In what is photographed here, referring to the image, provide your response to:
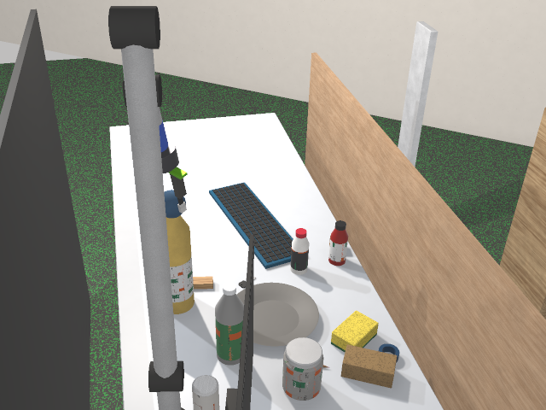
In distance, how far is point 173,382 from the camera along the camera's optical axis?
1.17 meters

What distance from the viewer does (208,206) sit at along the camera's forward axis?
2.00 metres

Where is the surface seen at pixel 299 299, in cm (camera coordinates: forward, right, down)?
(161.7, 6.8, 24.5)

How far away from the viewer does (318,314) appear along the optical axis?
1.56 meters

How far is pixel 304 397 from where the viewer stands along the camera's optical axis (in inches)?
53.16

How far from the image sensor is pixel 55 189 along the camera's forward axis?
2114 mm

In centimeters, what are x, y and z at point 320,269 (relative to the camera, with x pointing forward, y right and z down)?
(174.2, 13.2, 18.0)

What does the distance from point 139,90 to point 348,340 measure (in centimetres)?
83.6

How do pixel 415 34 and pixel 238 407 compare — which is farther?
pixel 415 34

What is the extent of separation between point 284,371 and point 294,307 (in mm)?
275

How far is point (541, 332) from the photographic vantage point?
123.2cm

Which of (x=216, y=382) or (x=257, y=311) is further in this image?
(x=257, y=311)

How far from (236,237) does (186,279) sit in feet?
1.17

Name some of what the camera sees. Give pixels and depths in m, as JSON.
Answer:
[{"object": "box", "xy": [368, 366], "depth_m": 1.391}, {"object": "bottle", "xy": [299, 252], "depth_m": 1.677}, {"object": "keyboard", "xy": [256, 223], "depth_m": 1.892}]

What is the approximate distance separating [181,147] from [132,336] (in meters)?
0.98

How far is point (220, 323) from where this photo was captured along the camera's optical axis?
1.38 metres

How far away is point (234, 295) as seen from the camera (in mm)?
1358

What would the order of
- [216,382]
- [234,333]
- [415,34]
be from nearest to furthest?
[216,382] → [234,333] → [415,34]
